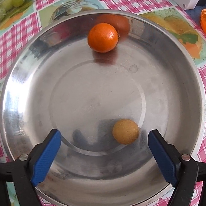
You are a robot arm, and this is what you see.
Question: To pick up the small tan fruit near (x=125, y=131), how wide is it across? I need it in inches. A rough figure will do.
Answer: 1

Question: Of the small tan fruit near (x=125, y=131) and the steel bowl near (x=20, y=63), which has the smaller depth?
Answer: small tan fruit

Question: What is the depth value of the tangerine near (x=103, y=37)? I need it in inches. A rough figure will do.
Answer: 5

